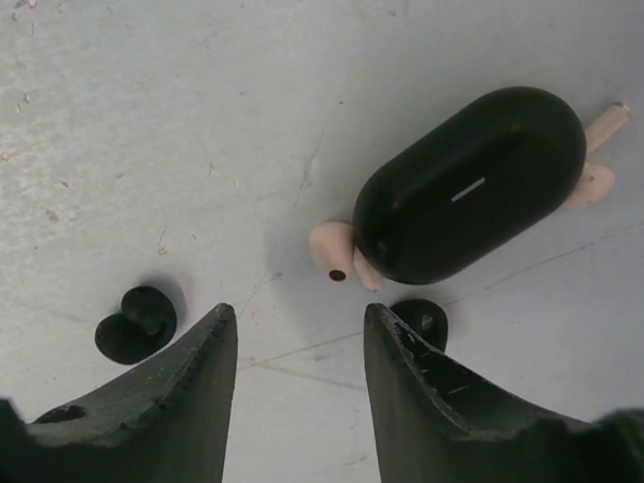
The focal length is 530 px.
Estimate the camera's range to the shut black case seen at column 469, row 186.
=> 13.9 cm
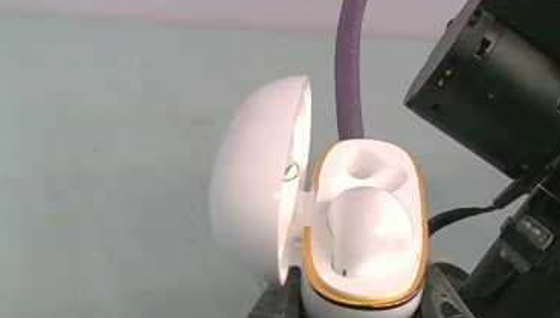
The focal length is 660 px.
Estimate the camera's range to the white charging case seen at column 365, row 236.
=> 11.3 cm
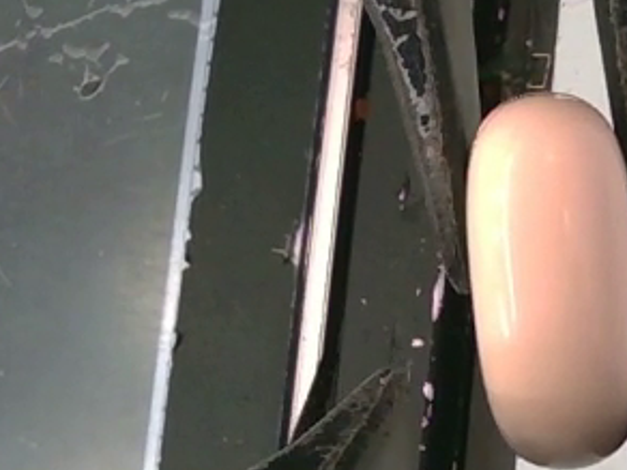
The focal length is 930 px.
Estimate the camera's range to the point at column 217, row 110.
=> 40.0 cm
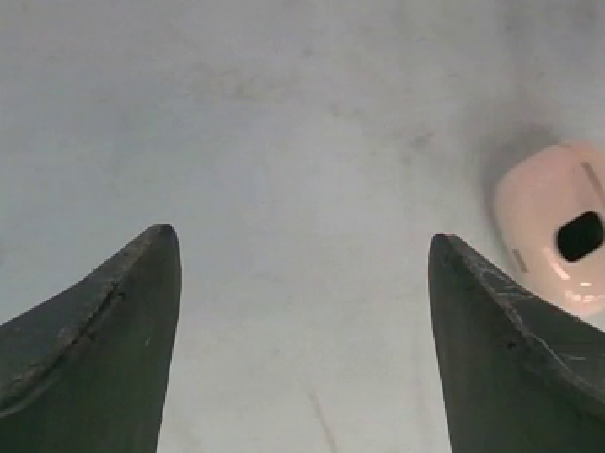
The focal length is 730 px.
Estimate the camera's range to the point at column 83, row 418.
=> 9.9 cm
